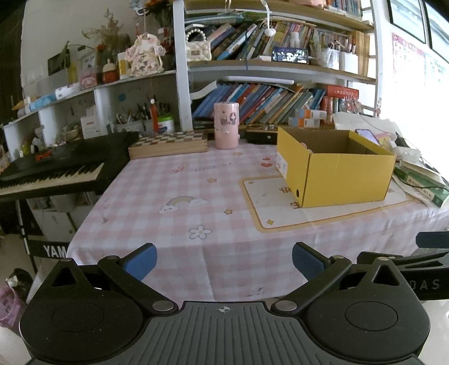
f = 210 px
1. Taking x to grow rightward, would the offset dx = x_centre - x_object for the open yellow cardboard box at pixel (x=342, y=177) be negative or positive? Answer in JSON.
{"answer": "negative"}
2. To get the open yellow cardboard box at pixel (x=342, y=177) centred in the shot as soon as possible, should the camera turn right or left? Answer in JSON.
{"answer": "right"}
